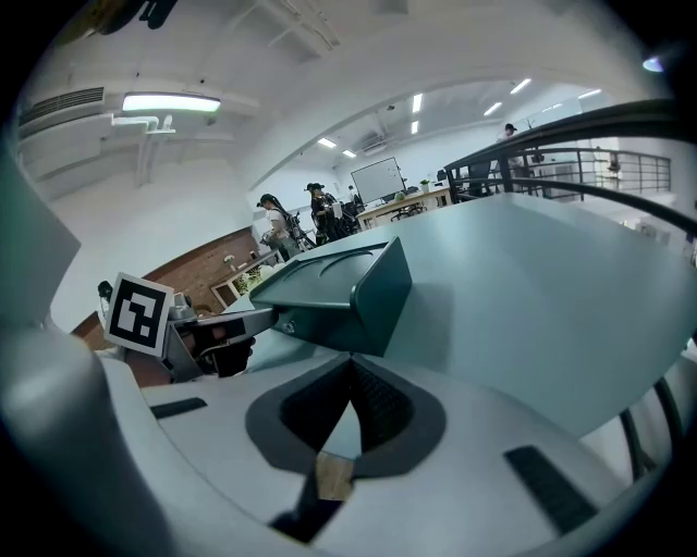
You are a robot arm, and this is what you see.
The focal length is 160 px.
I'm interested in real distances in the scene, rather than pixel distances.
the spot at column 396, row 289 / the spot at column 332, row 275 distance	0.083 meters
the spot at column 332, row 275 compared to the spot at column 267, row 295, nearer	the spot at column 332, row 275
depth to the spot at column 266, row 151	2.369 meters
